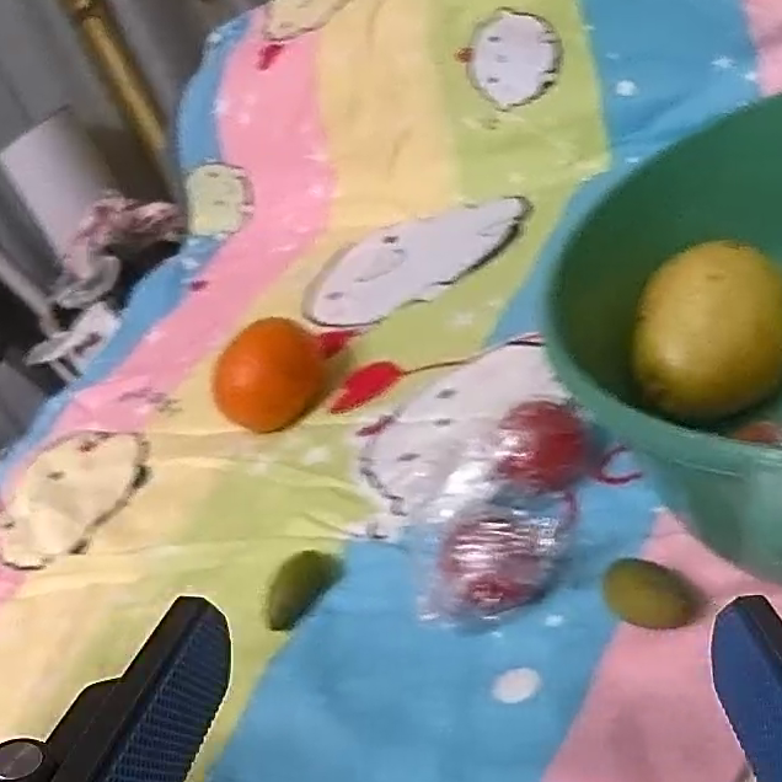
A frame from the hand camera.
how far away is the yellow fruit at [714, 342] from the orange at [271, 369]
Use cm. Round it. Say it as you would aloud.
twenty-four centimetres

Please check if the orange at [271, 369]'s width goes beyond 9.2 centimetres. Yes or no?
no

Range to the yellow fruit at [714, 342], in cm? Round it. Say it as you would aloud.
twenty-three centimetres

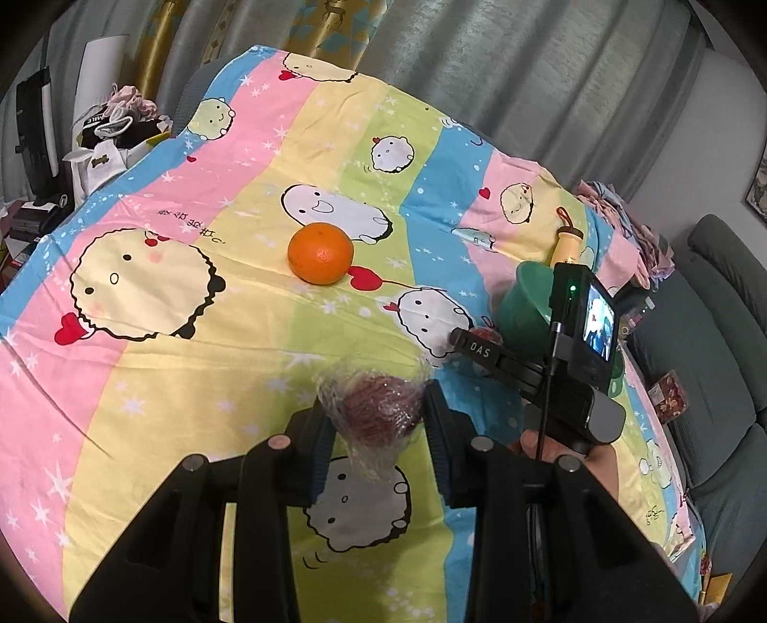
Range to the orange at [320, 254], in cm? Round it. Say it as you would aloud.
twenty-six centimetres

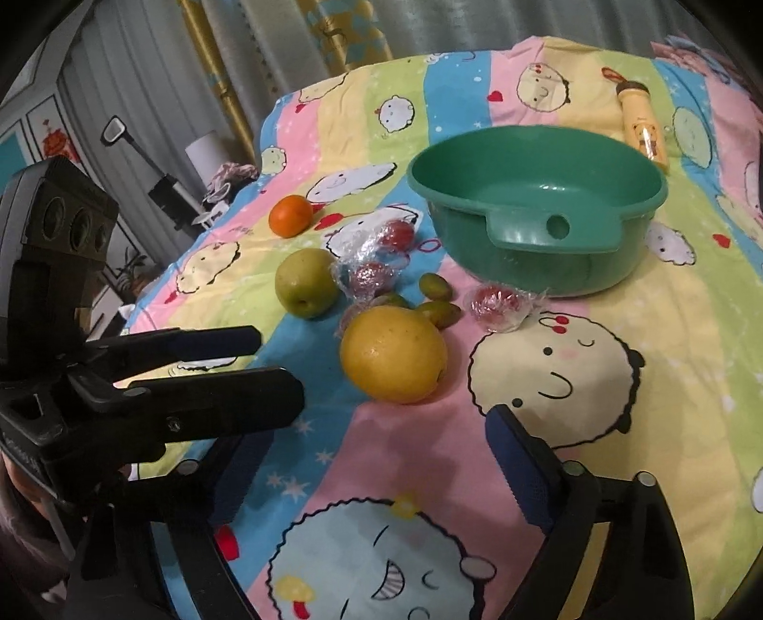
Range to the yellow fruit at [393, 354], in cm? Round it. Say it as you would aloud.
fourteen centimetres

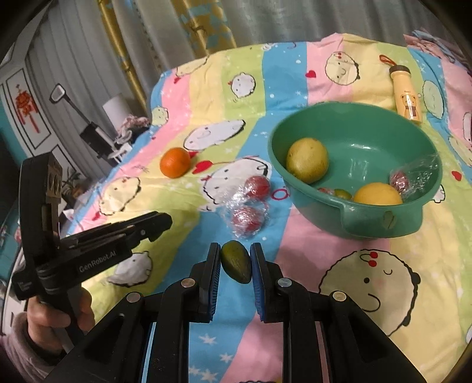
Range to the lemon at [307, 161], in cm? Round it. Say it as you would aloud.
twenty centimetres

